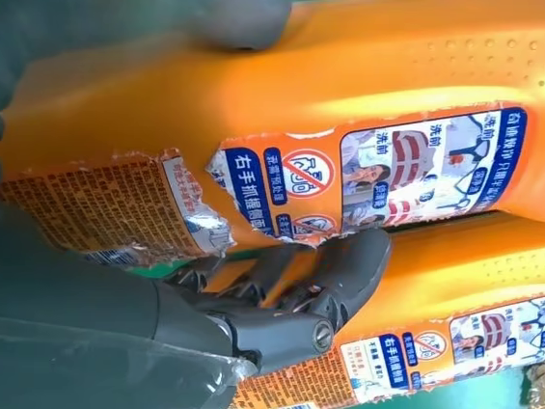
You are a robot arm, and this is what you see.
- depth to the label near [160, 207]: 12.0 cm
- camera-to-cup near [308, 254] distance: can't see any cup
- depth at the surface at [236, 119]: 10.9 cm
